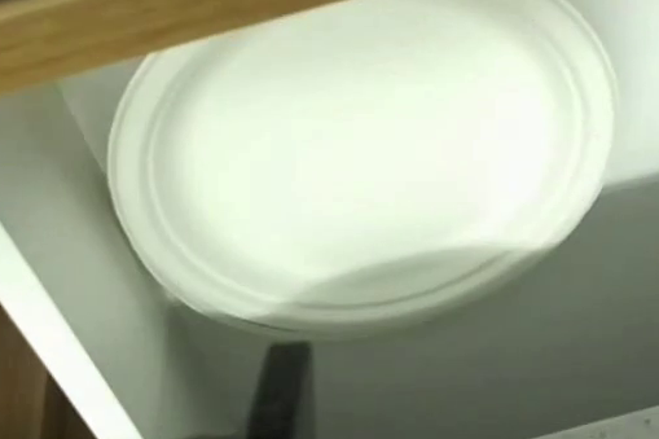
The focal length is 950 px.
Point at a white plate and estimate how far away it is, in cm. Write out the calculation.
Pixel: (374, 152)
Edges: (123, 229), (614, 95)
Apparent size = √((614 − 123)² + (229 − 95)²) = 509 px
Actual size ≈ 18.3 cm
Depth = focal length × actual size / apparent size = 950 × 18.3 / 509 = 34.2 cm
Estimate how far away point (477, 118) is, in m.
0.344
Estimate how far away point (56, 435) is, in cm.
34.9
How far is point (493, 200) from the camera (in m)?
0.366
